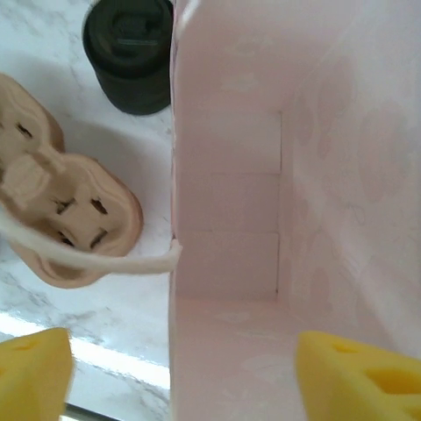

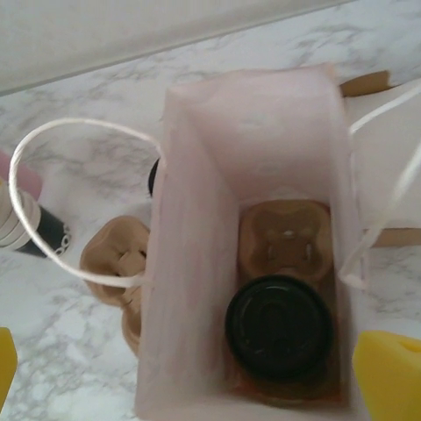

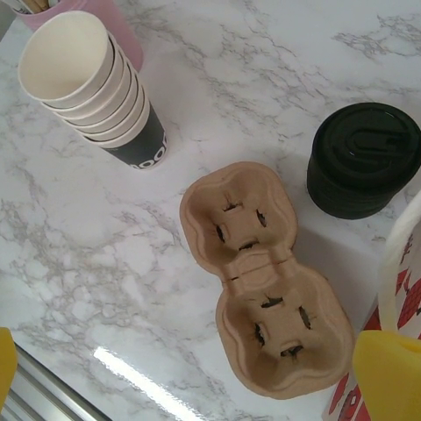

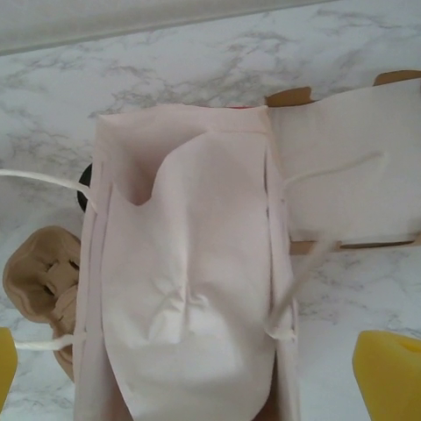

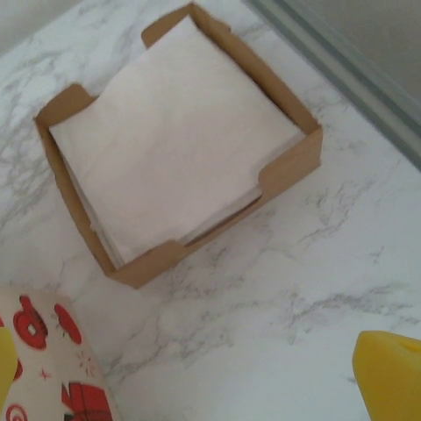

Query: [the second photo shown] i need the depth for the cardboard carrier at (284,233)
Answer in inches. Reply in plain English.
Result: From where the picture was taken, the cardboard carrier at (284,233) is about 17.3 inches away.
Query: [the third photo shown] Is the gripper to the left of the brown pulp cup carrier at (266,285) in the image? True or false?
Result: True.
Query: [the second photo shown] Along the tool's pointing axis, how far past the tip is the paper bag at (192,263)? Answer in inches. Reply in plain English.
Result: The axial distance from the jaws to the paper bag at (192,263) is 6.3 inches.
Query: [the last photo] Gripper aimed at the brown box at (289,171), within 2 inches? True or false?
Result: False.
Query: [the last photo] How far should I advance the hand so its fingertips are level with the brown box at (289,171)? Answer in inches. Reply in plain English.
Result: The forward distance from the fingertips along the approach axis to the brown box at (289,171) is 8.1 inches.
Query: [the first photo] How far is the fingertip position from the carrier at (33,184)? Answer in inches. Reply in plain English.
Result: The distance separating the carrier at (33,184) from the fingertips is 9.8 inches.
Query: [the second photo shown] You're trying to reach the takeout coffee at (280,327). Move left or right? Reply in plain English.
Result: With the gripper as reference, the takeout coffee at (280,327) sits to the right.
